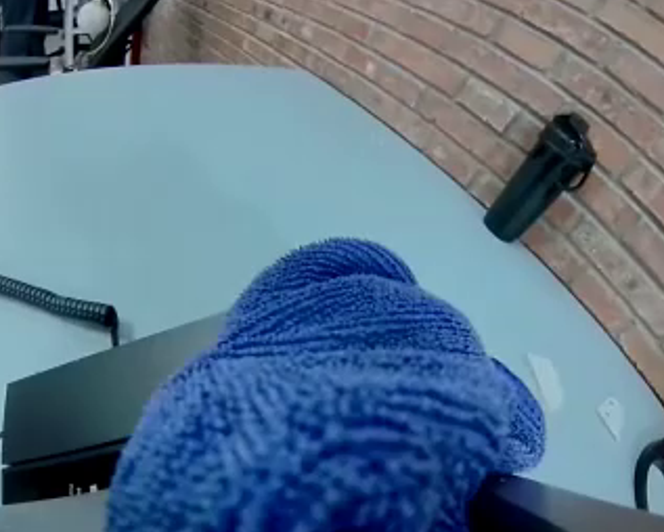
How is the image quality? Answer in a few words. Slightly soft, with a cool tint.
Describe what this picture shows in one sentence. A bunched-up fuzzy cloth is held close to the camera above a pale table, with a dark bottle standing near a brick wall and a coiled cable on the left.
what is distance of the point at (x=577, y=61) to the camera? 0.353 metres.
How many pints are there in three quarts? There are six pints in three quarts.
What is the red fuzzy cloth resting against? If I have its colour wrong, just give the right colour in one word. Blue
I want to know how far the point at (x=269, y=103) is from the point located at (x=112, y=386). Looks like 0.532 metres.
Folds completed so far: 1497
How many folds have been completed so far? So far, 1497 folds have been completed.
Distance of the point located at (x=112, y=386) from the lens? The depth is 0.123 metres.
